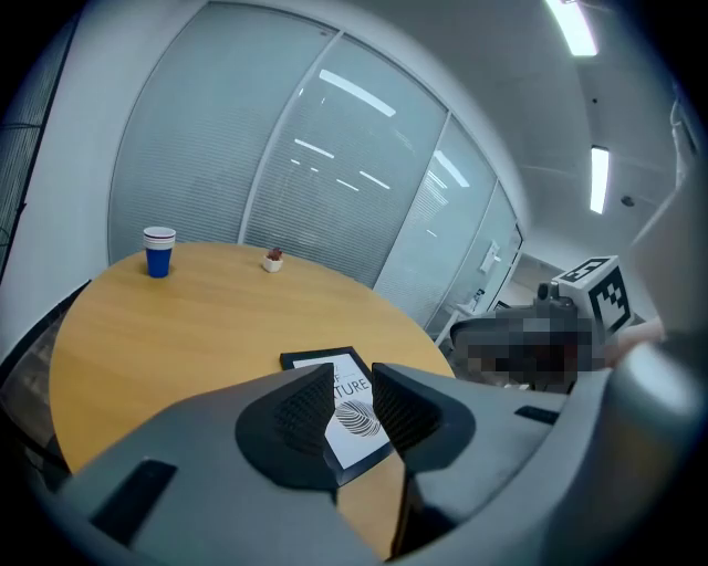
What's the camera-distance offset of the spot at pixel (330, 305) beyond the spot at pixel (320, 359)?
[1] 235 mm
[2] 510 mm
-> 1
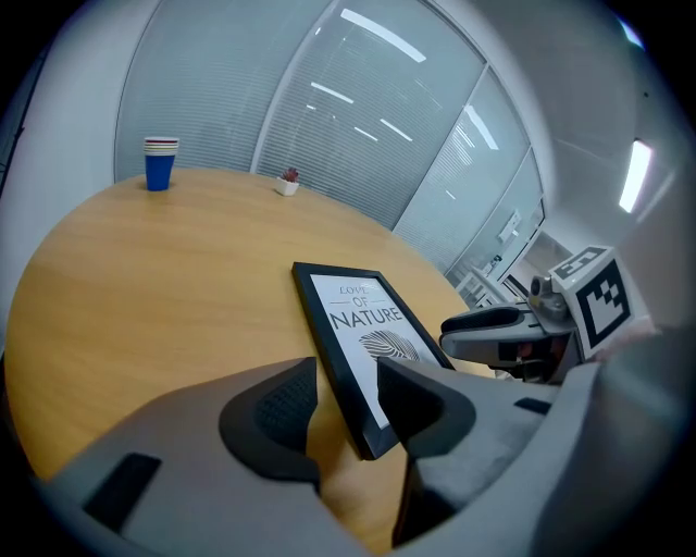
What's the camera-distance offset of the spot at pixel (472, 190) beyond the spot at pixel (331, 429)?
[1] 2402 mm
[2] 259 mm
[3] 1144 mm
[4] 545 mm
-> 3
